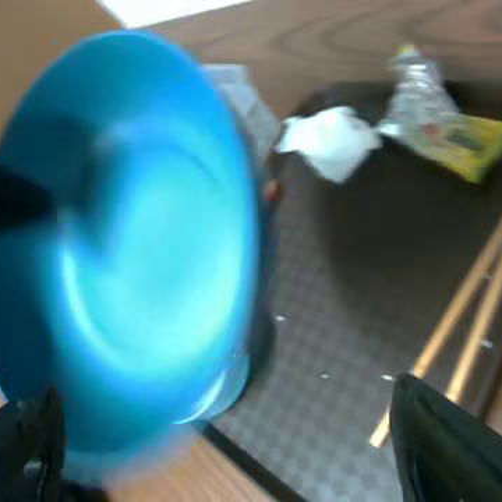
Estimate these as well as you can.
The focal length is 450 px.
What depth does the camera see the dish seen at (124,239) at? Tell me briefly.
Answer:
25.6 cm from the camera.
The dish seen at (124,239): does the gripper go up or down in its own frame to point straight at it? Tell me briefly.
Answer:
Go down.
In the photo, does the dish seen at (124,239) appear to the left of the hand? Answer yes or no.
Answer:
Yes
